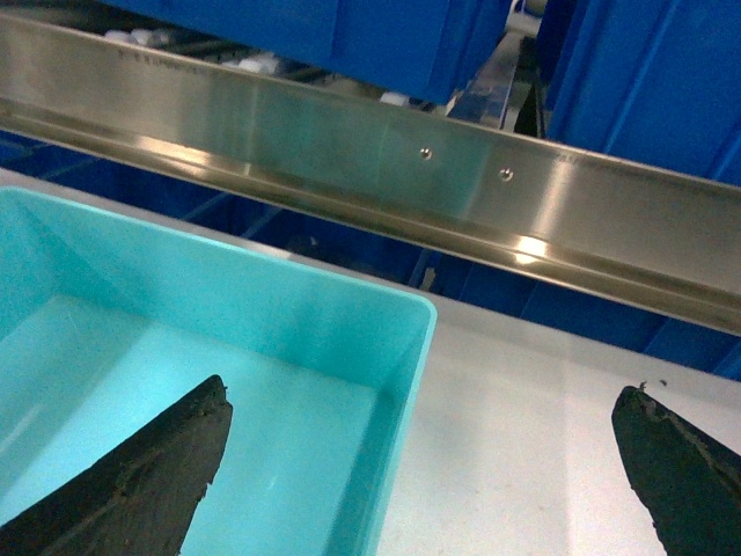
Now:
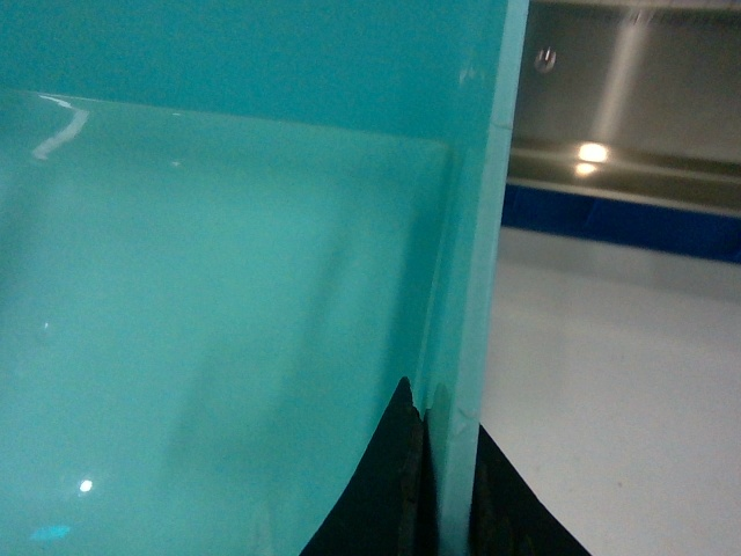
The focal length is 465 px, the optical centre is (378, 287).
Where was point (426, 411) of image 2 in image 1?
on the gripper
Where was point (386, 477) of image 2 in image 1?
on the gripper
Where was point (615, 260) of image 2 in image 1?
[542, 337]
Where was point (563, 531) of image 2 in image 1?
on the gripper
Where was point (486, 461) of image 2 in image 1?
on the gripper
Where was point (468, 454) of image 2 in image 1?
on the gripper
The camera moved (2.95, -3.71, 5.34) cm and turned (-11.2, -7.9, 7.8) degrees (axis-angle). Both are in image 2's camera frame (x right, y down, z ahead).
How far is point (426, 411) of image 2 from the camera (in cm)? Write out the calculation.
Same point in image 1: it moves with the camera, so can't triangulate
Depth by eye ≈ 8.6 cm
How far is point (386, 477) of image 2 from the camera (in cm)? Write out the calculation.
Same point in image 1: it moves with the camera, so can't triangulate
Depth by eye ≈ 7.0 cm
